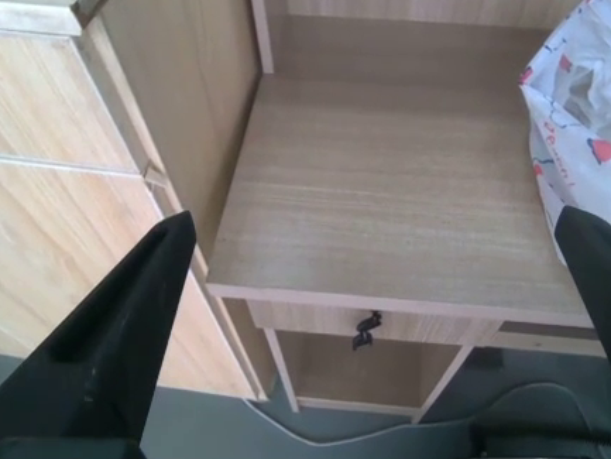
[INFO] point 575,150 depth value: 16.3 in
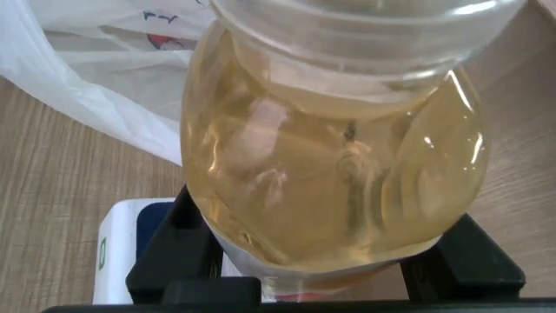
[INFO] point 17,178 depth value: 6.7 in
